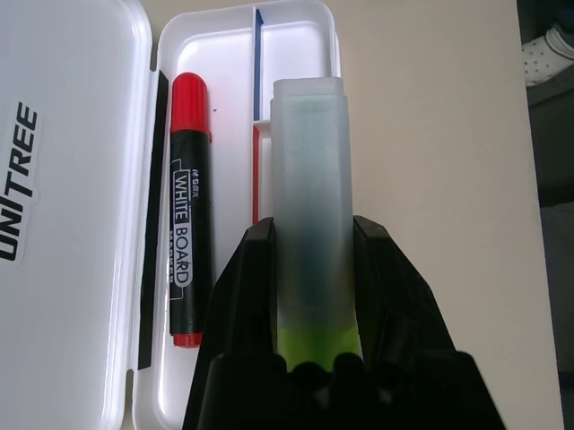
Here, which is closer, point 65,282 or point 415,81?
point 65,282

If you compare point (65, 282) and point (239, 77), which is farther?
point (239, 77)

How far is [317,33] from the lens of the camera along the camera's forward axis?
6.78 inches

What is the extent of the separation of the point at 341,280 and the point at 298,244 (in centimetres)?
1.8

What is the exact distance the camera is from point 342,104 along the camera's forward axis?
11.3 centimetres

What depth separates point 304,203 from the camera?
0.11 m

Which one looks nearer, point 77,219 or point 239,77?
point 77,219

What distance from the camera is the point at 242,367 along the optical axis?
0.06m

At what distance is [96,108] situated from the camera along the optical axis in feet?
0.48

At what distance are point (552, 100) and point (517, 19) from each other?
0.606 feet

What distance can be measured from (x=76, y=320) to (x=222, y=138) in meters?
0.10

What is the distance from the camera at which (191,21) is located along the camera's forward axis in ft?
0.57

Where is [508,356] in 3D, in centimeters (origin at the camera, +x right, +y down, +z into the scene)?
(8.5, 5.5, 13.4)

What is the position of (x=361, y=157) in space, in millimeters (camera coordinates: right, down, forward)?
(34, -26, 159)

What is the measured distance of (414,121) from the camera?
159mm

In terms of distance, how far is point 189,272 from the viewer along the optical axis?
14.4cm

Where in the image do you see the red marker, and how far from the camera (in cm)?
(190, 210), 15.0 cm

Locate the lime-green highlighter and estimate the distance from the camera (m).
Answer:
(309, 198), 0.111 m

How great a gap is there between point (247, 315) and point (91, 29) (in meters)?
0.14
